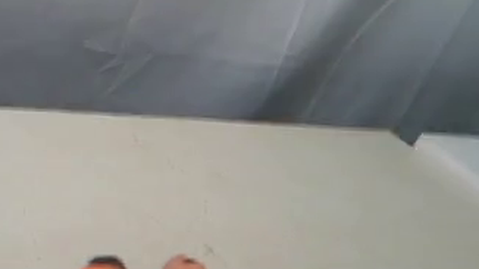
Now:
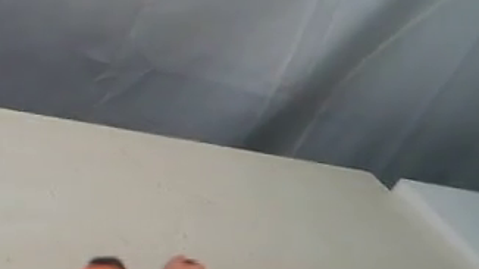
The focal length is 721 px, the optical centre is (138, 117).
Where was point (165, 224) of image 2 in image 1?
[181, 202]
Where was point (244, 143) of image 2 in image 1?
[255, 114]
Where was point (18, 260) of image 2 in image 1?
[33, 252]
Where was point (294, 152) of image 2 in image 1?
[307, 116]
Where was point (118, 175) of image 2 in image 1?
[129, 160]
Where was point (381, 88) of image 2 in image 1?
[390, 45]
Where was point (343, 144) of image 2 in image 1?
[359, 107]
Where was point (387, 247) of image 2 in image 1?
[413, 203]
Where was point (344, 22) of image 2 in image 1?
out of view
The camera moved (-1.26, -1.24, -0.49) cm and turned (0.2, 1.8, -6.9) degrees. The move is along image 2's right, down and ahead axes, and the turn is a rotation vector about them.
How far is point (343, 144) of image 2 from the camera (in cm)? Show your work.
In image 1: (359, 107)
Lens distortion: small
With the camera's turn undone = (359, 107) rotated by (-0.2, -1.8, 6.9) degrees = (334, 135)
Shift in x = 334 − 343 = -9 px, too small to triangulate
Depth by eye ≈ 94.5 cm
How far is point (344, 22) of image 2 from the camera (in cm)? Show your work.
In image 1: out of view, so can't triangulate
Depth by eye ≈ 81.9 cm
